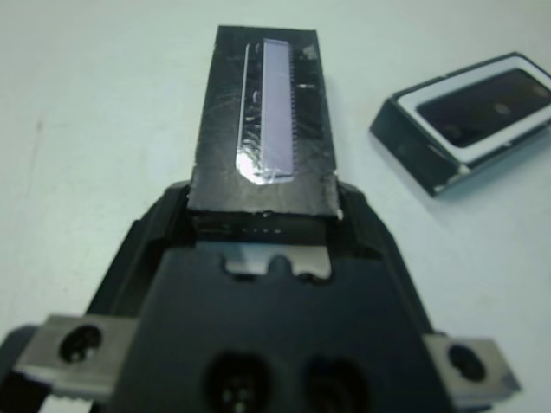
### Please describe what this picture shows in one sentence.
A dark gripper is positioned at a black box with a pale strip on its top, while another black box with a white border lies to the right on a white surface.

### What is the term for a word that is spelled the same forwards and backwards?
Such a word is called a palindrome.

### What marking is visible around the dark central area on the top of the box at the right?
A white border with rounded corners

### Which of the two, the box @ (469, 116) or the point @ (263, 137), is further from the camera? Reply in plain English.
The box is more distant.

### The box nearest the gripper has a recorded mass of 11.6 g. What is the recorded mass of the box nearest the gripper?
11.6 g

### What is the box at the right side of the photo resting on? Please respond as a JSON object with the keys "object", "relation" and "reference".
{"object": "box at the right", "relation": "on", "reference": "white surface"}

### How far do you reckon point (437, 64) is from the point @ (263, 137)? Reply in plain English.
Roughly 15.2 cm in a straight line.

